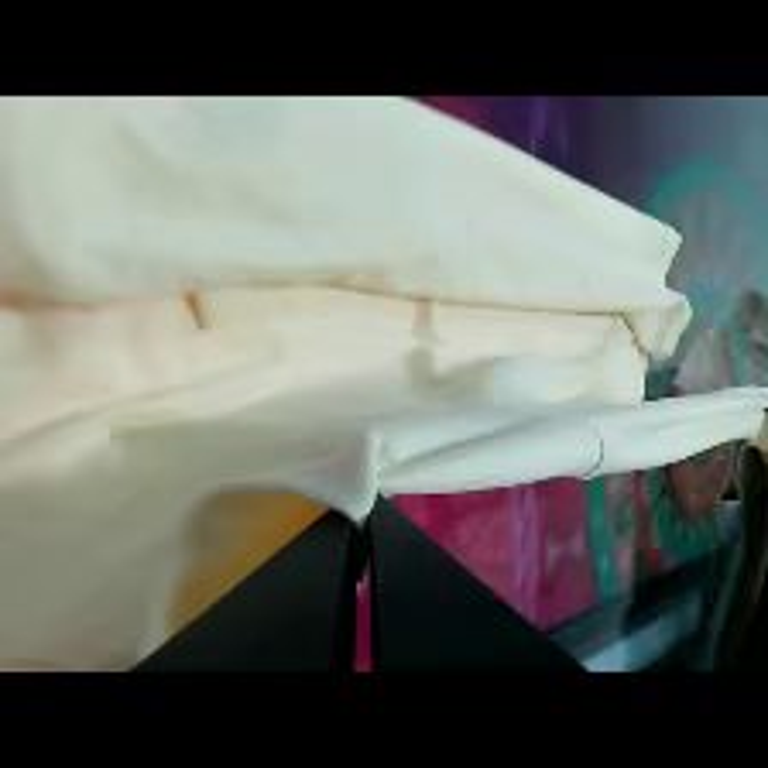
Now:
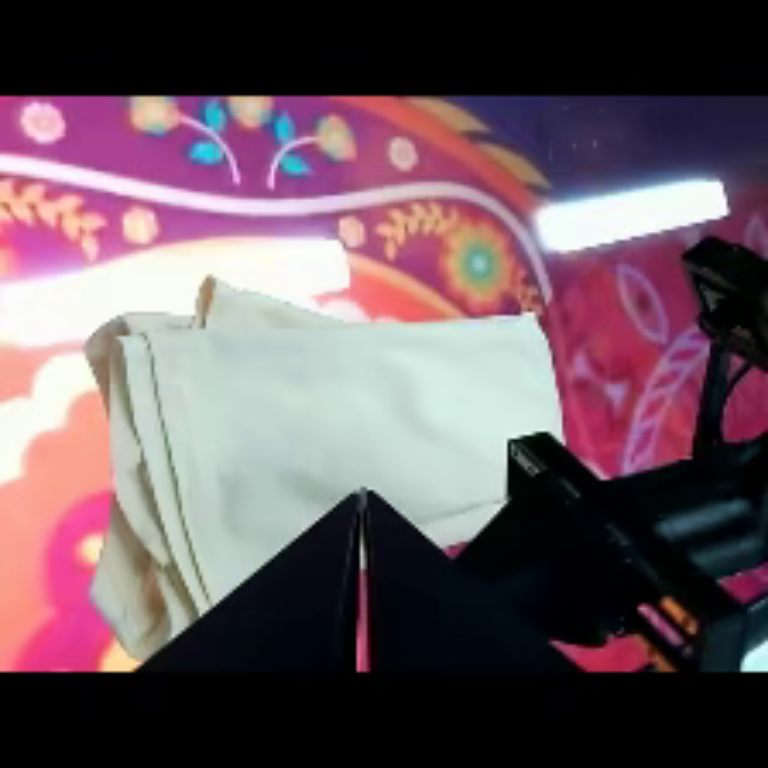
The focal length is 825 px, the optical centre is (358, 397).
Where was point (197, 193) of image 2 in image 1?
out of view
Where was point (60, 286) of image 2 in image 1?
out of view
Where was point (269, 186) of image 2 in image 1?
out of view
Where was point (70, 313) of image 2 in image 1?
out of view
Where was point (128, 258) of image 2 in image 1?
out of view
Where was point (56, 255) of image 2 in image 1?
out of view
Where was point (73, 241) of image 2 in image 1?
out of view
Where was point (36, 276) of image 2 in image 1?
out of view
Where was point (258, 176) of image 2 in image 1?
out of view
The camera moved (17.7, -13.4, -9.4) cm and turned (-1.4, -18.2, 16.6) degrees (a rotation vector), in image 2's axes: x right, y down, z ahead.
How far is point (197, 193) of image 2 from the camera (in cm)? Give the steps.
In image 1: out of view, so can't triangulate
Estimated depth ~ 50.0 cm
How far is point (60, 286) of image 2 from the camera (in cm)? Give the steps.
In image 1: out of view, so can't triangulate
Estimated depth ~ 45.8 cm
